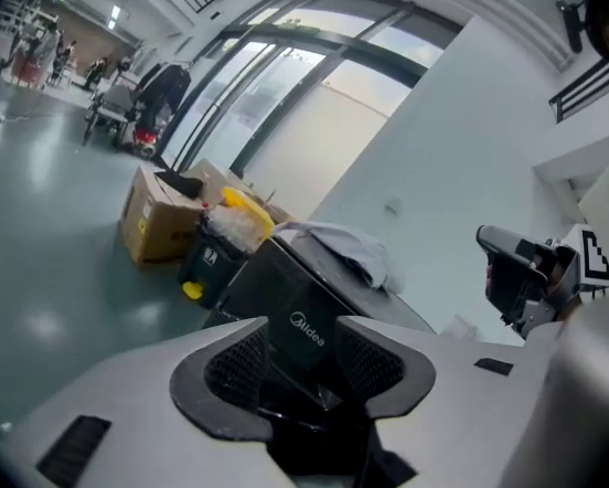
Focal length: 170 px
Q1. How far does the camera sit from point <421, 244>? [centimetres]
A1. 94.4 cm from the camera.

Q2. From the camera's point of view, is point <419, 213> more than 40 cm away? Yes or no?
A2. yes

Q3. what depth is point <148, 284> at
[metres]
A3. I'd say 0.734 m.

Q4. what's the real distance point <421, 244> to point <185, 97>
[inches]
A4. Best guess: 131.2 in.

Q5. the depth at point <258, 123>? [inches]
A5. Estimated at 56.8 in.

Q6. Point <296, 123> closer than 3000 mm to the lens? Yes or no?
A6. yes

